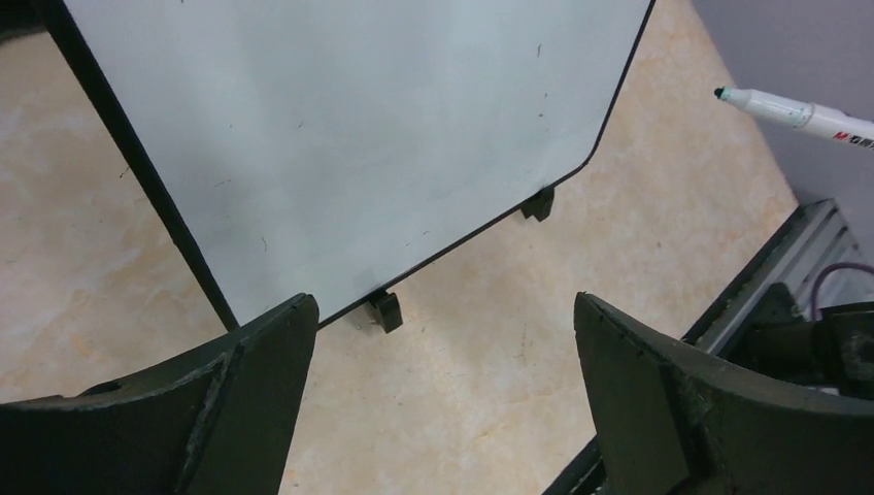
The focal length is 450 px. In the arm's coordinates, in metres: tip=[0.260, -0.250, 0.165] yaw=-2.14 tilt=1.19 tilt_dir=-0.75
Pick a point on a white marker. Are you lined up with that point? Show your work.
White marker: at (808, 118)
Where the gripper would land if lowered vertically: (347, 339)
Error right in the picture ≈ 0.112 m
Error up in the picture ≈ 0.063 m
Picture right, in the arm's axes = (cos(yaw), sin(yaw)) = (cos(-2.14), sin(-2.14)) = (-0.539, -0.842)
Picture up, in the arm's axes = (-sin(yaw), cos(yaw)) = (0.842, -0.539)
Move = error right × picture right + error up × picture up = 0.112 × (-0.539, -0.842) + 0.063 × (0.842, -0.539) = (-0.007, -0.128) m
Target = tip + move = (0.260, -0.250) + (-0.007, -0.128) = (0.253, -0.378) m
Length of the move = √((-0.007)² + (-0.128)²) = 0.128 m
Lined up (within 0.02 m)? 0.128 ≥ 0.02, so no
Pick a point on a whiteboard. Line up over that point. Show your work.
Whiteboard: at (350, 124)
Where the gripper would land if lowered vertically: (347, 339)
Error right in the picture ≈ -0.031 m
Error up in the picture ≈ 0.074 m
Picture right, in the arm's axes = (cos(yaw), sin(yaw)) = (cos(-2.14), sin(-2.14)) = (-0.539, -0.842)
Picture up, in the arm's axes = (-sin(yaw), cos(yaw)) = (0.842, -0.539)
Move = error right × picture right + error up × picture up = -0.031 × (-0.539, -0.842) + 0.074 × (0.842, -0.539) = (0.079, -0.014) m
Target = tip + move = (0.260, -0.250) + (0.079, -0.014) = (0.339, -0.264) m
Length of the move = √(0.079² + (-0.014)²) = 0.080 m
Lined up to begin with (within 0.02 m)? 0.080 ≥ 0.02, so no
